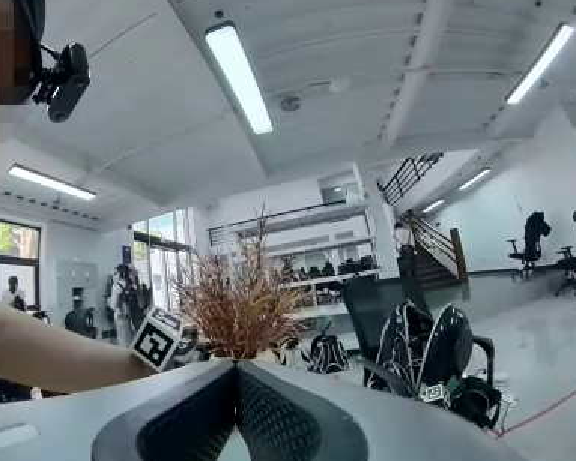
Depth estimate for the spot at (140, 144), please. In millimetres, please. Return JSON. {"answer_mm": 2293}
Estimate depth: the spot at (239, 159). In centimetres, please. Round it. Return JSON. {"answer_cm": 325}
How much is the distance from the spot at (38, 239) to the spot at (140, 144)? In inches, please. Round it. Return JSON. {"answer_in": 120}
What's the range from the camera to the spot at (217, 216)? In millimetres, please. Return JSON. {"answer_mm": 5190}
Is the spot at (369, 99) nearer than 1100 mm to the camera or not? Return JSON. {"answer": false}
